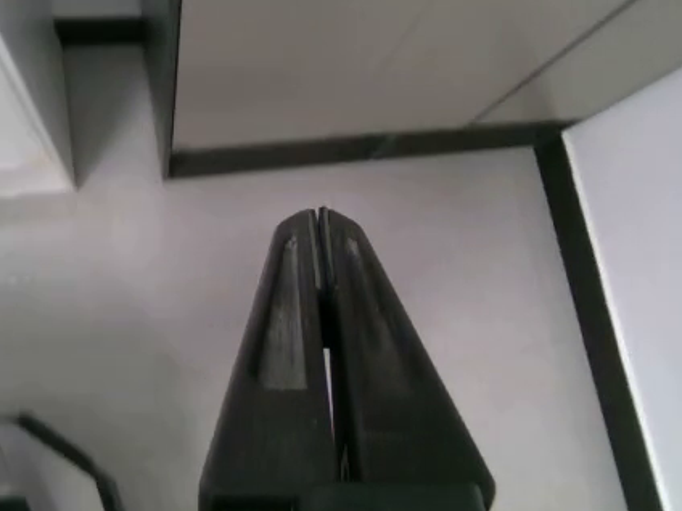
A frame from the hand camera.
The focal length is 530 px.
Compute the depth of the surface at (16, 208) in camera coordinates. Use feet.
3.0

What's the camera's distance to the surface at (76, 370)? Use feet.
3.0

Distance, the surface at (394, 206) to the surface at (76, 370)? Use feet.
2.4

